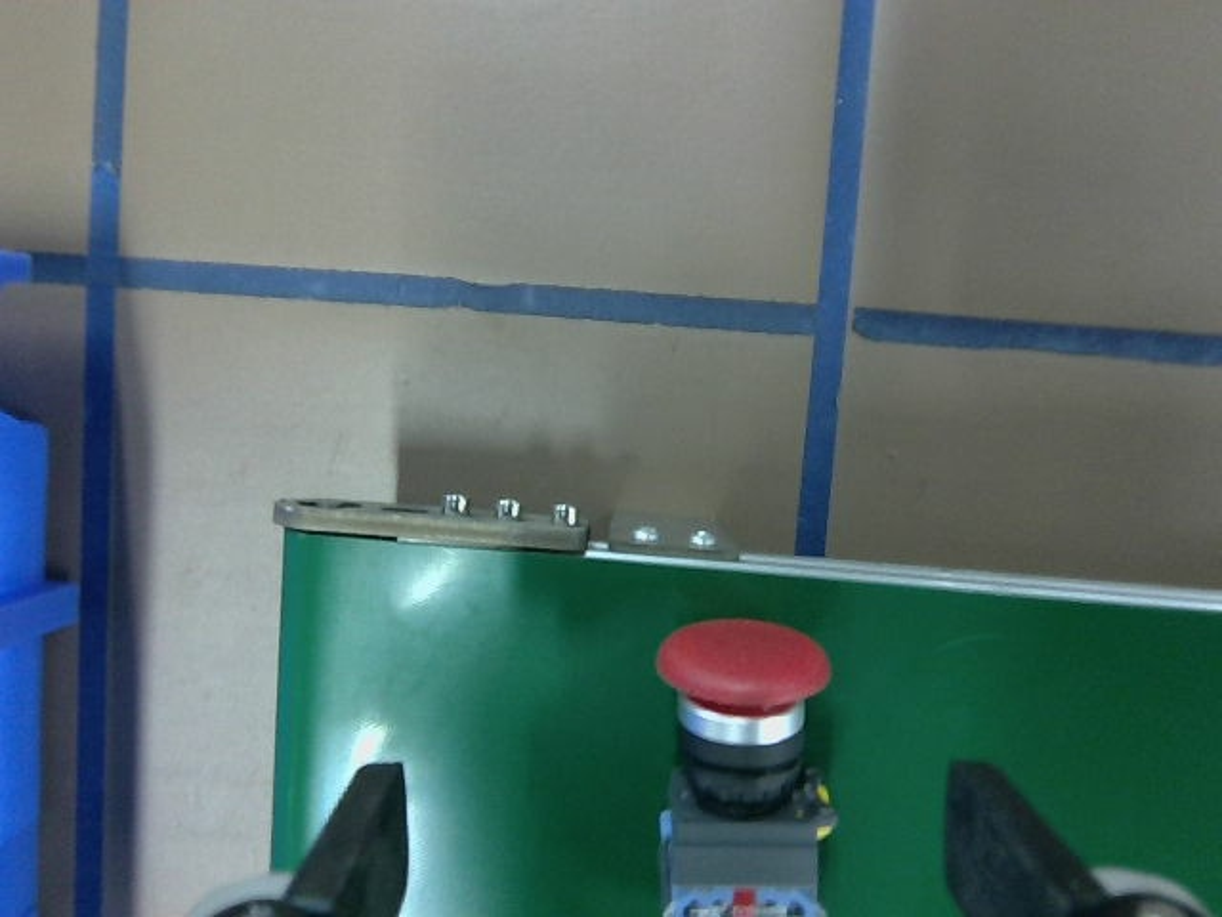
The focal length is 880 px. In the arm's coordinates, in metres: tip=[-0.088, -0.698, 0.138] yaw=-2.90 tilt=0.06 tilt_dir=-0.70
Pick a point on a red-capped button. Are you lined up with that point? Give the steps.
Red-capped button: at (739, 667)
Spot straight below the gripper: (674, 674)
Gap right in the image ≈ 0.016 m
Gap up in the image ≈ 0.002 m
Image right, in the arm's axes = (cos(yaw), sin(yaw)) = (cos(-2.90), sin(-2.90)) = (-0.971, -0.239)
Image up, in the arm's axes = (-sin(yaw), cos(yaw)) = (0.239, -0.971)
Move = gap right × image right + gap up × image up = 0.016 × (-0.971, -0.239) + 0.002 × (0.239, -0.971) = (-0.015, -0.006) m
Target = tip + move = (-0.088, -0.698) + (-0.015, -0.006) = (-0.103, -0.704) m
Distance to move = √((-0.015)² + (-0.006)²) = 0.016 m
Lined up (within 0.02 m)? 0.016 < 0.02, so yes
